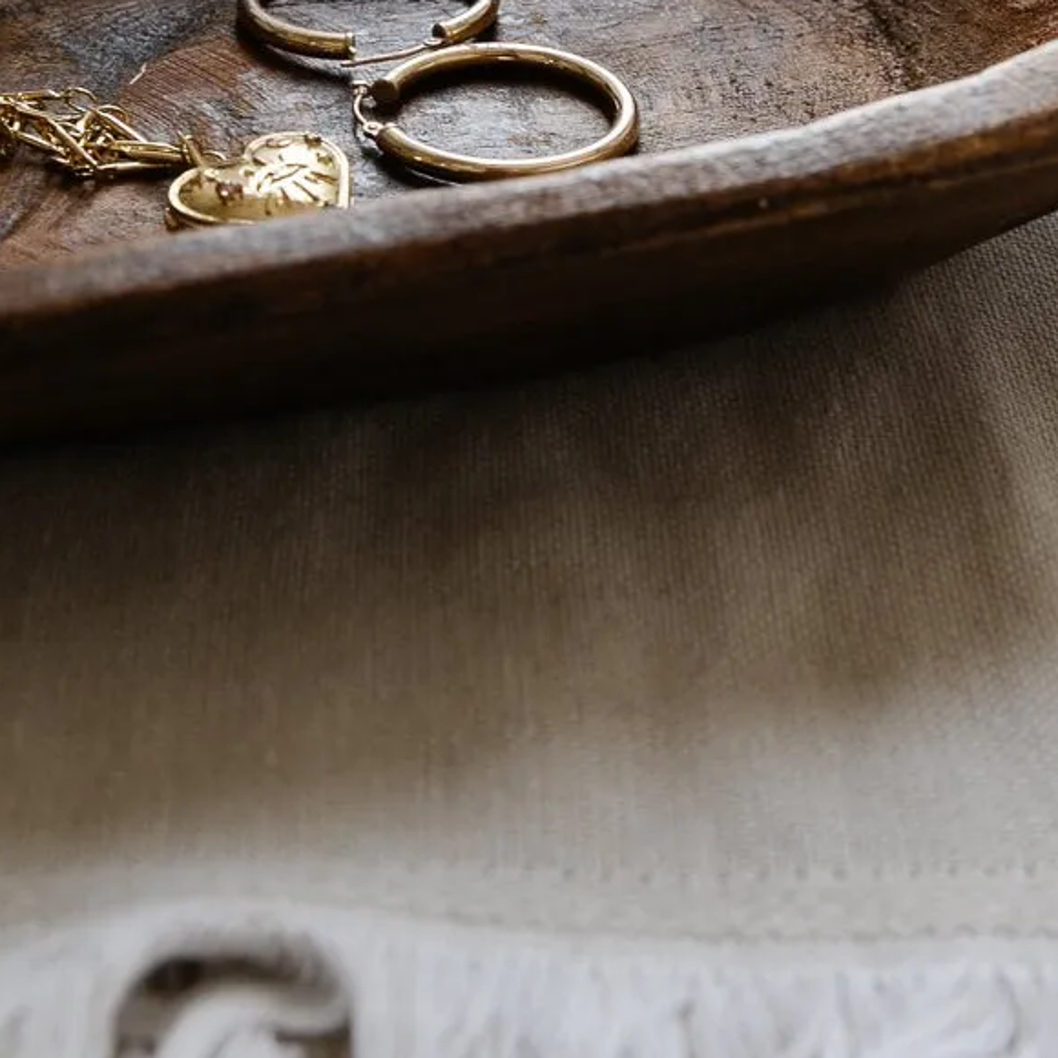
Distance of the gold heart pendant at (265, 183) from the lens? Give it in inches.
The gold heart pendant at (265, 183) sits about 16.4 in away.
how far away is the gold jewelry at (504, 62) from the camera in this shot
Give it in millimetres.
It's roughly 449 mm from the lens.
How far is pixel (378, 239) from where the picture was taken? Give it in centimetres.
The depth is 35.7 cm.
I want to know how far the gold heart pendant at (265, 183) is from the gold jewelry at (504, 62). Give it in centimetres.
Around 4.1 cm, point to point.
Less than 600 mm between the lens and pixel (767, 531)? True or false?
true
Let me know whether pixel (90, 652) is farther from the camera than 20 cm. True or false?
true
